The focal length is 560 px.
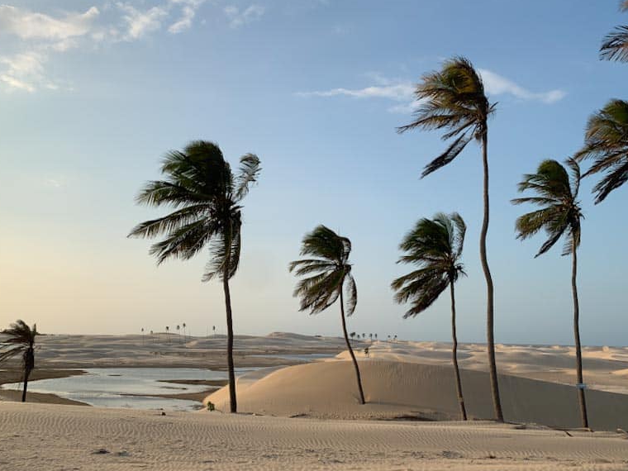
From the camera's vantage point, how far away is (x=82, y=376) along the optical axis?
5338 centimetres

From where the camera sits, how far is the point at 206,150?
21489 millimetres

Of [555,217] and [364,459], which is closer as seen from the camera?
[364,459]

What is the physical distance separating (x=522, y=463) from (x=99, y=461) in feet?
26.1

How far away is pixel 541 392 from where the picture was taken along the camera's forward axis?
31330mm

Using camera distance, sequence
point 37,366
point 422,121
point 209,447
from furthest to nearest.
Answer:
1. point 37,366
2. point 422,121
3. point 209,447

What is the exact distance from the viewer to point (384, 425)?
17685mm

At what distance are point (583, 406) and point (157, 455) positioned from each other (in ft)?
56.5

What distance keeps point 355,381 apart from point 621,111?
19.5 metres

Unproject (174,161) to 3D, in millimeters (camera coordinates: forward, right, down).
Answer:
(21262, -5269, -2803)

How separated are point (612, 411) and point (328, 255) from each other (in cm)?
1700

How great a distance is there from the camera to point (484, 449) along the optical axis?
523 inches

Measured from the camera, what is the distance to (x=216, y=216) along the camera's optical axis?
21952mm

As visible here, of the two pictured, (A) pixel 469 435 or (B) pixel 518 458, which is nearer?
(B) pixel 518 458

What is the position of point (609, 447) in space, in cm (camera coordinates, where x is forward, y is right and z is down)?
(1371, 737, 528)

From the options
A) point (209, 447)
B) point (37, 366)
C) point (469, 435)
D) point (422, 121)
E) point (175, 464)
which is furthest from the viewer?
point (37, 366)

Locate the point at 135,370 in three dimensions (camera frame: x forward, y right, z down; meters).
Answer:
(63.87, -20.36, 15.39)

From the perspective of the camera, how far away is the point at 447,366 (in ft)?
114

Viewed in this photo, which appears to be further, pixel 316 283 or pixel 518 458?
pixel 316 283

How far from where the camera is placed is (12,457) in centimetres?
921

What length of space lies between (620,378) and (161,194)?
4945cm

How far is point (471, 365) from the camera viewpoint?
60.5 m

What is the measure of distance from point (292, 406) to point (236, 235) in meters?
11.1
